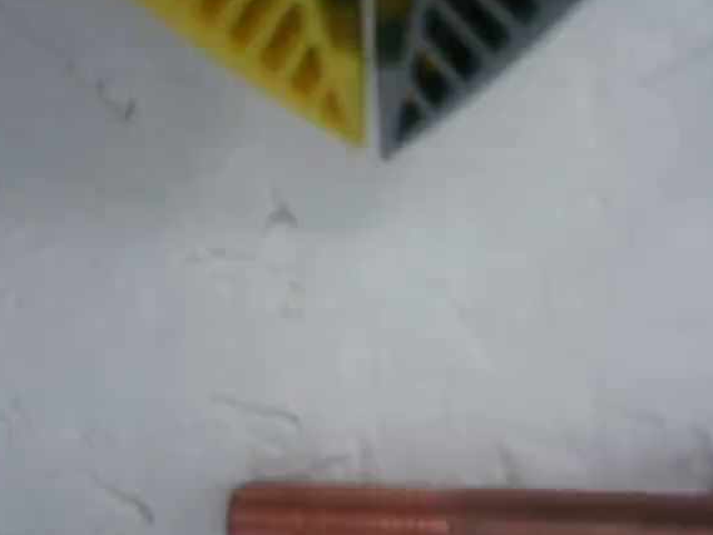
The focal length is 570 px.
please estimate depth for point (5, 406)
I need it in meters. 0.156 m
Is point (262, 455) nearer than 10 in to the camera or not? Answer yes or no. Yes
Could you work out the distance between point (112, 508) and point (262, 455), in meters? 0.041 m
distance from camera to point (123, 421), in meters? 0.154 m
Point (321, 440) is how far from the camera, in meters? 0.151 m
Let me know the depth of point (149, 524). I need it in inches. 5.8 in
